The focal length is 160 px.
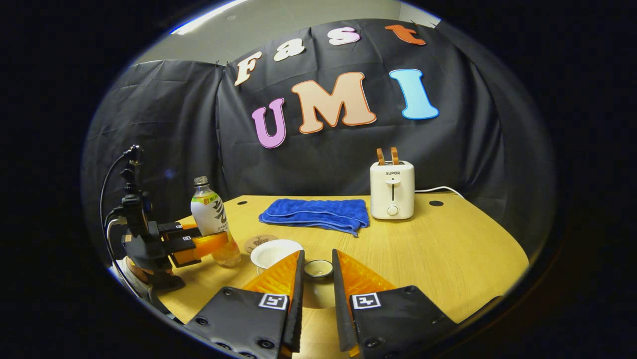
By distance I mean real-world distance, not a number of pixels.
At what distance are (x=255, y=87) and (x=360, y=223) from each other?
119.3 cm

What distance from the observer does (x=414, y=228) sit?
34.4cm

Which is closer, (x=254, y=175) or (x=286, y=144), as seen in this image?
(x=286, y=144)

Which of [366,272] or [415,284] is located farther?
[415,284]

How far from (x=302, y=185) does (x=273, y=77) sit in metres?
0.85

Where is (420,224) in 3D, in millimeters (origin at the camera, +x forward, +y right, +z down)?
(353, 271, 124)

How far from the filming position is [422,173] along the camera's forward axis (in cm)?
56.8

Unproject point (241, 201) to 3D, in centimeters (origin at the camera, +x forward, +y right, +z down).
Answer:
(87.8, -47.2, 11.8)

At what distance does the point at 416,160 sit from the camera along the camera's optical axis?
0.57 m

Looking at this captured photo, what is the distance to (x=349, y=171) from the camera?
0.77m

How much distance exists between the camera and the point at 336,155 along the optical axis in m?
0.77

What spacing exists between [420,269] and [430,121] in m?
0.62

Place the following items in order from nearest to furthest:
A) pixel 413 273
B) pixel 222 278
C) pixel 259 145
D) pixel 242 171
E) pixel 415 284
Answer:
pixel 415 284 < pixel 413 273 < pixel 222 278 < pixel 259 145 < pixel 242 171

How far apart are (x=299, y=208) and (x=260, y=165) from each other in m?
0.64

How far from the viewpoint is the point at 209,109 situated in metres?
1.04

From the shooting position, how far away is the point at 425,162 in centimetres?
55.0

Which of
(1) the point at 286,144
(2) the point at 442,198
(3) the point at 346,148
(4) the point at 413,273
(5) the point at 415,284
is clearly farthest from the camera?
(1) the point at 286,144

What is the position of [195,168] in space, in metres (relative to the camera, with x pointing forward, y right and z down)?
(1.014, -1.026, -0.143)

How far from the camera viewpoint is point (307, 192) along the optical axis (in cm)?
89.9

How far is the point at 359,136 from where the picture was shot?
0.70 m

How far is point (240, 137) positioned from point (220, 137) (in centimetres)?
28.5

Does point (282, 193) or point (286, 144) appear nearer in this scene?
point (286, 144)

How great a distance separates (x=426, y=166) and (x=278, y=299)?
69.6 centimetres
